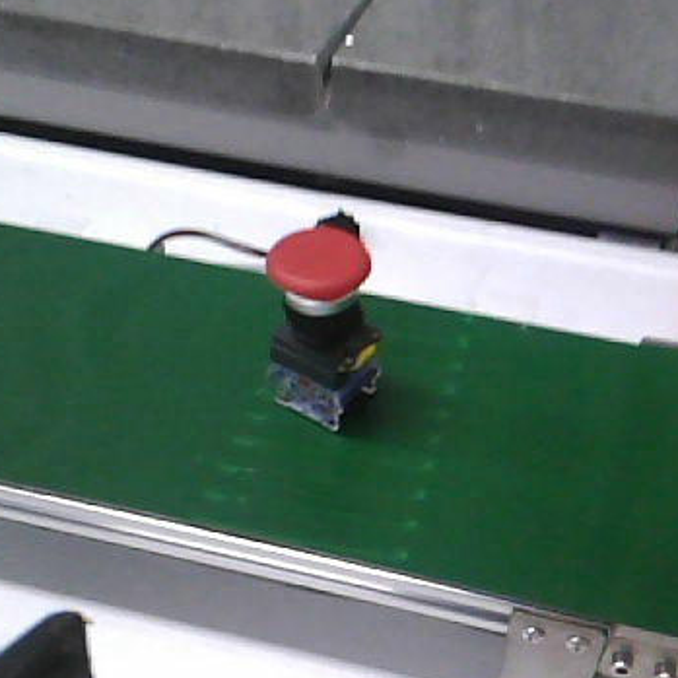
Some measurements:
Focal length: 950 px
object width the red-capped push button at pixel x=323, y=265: 37 millimeters.
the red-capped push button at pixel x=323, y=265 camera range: 342 millimeters.
